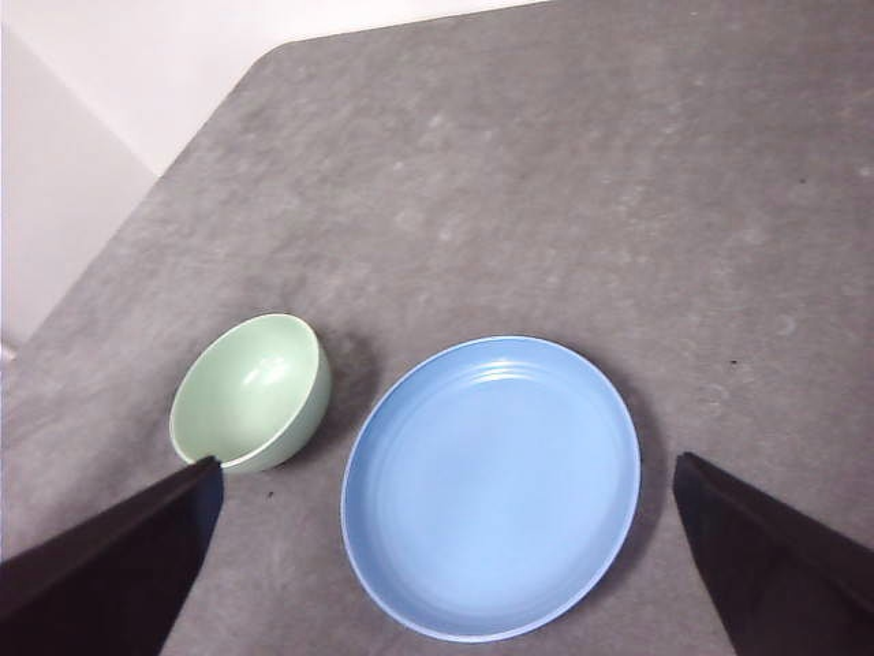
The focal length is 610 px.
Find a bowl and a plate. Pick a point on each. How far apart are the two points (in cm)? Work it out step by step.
Bowl: pixel (253, 391), depth ≈ 55.3 cm
Plate: pixel (492, 487), depth ≈ 40.5 cm
Difference in the image plane ≈ 20.9 cm
Depth difference = 55.3 - 40.5 = 14.8 cm
Total distance = √(difference in the image plane² + depth difference²) = √(20.9² + 14.8²) = 25.6 cm
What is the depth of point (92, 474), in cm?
58.2
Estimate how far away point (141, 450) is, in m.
0.57
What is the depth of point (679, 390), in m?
0.40
